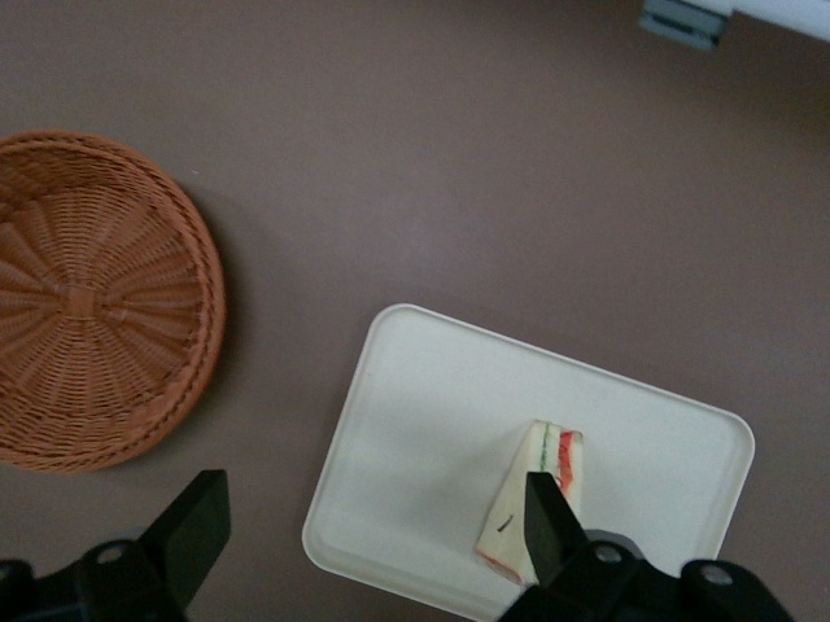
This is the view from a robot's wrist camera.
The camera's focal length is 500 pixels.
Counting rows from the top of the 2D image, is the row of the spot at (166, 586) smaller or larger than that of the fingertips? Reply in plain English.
The row number is larger for the spot at (166, 586).
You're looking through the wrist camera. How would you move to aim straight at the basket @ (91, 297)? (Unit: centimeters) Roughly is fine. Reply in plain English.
Roughly 29 cm left and 2 cm up.
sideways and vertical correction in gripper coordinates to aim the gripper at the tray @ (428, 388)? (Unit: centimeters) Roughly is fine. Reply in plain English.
Go 2 cm right and 7 cm down.
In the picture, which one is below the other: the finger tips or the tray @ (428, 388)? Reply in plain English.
In the picture, the finger tips are below the tray @ (428, 388).
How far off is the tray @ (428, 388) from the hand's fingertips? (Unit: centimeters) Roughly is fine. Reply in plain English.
Around 31 cm to the tray @ (428, 388).
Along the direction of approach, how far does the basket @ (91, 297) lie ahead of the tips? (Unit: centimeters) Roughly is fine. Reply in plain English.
31 cm from the fingertips.
